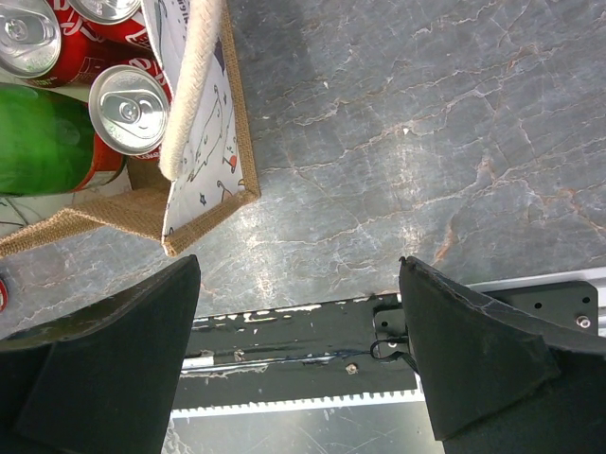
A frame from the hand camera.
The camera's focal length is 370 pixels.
Q1. Which has the lower depth value, the spot at pixel 268,79 or the spot at pixel 22,267?
(a) the spot at pixel 268,79
(b) the spot at pixel 22,267
A1. a

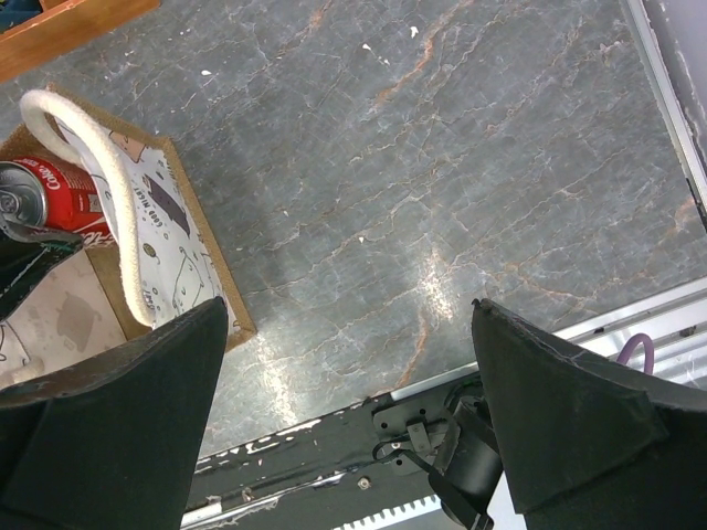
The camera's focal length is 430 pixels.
Q2. Which has the lower depth value, the spot at pixel 642,254 or the spot at pixel 33,490?
(a) the spot at pixel 642,254
(b) the spot at pixel 33,490
A2. b

